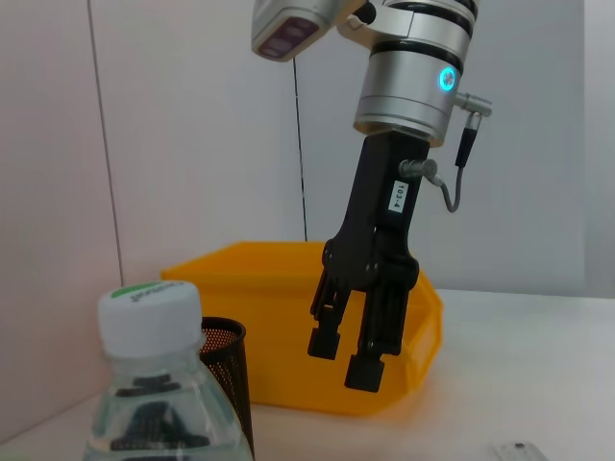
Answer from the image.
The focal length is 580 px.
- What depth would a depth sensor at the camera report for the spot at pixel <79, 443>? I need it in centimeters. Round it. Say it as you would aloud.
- forty-six centimetres
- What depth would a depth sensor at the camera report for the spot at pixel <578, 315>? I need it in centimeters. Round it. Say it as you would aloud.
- sixty-eight centimetres
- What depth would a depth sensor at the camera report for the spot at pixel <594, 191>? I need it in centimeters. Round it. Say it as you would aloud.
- two hundred ten centimetres
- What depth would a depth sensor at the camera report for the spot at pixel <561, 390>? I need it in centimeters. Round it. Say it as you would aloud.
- forty-nine centimetres
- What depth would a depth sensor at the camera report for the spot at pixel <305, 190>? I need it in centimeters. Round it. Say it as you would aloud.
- ninety-three centimetres
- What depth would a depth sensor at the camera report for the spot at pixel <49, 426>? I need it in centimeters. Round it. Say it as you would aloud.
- forty-nine centimetres
